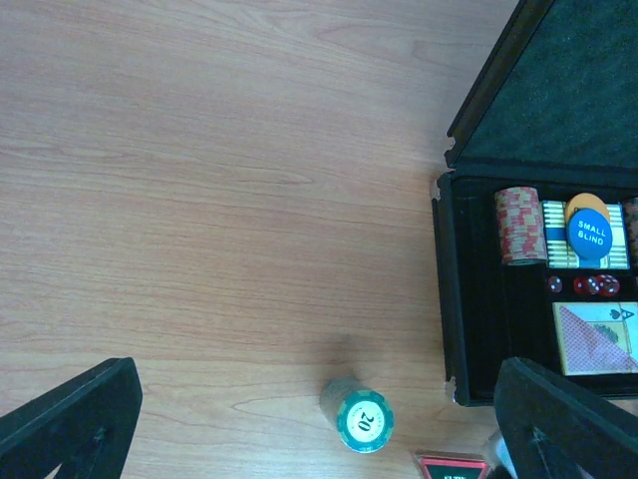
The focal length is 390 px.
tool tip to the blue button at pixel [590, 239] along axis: 26 centimetres.
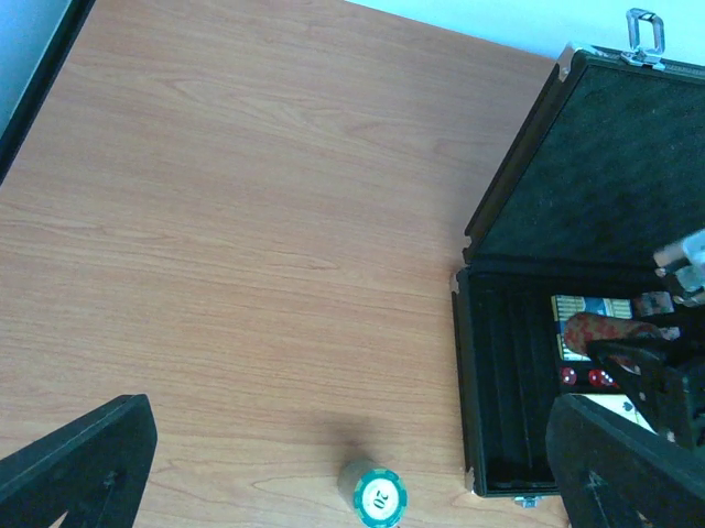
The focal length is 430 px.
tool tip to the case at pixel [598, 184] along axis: 29 centimetres.
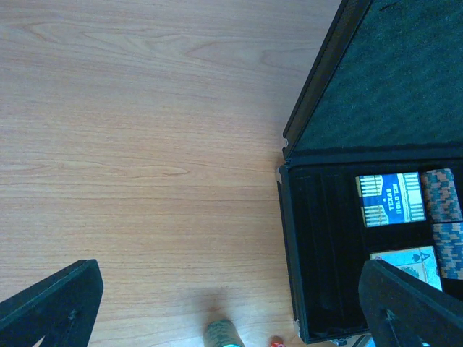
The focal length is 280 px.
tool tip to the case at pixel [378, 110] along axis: 23 centimetres.
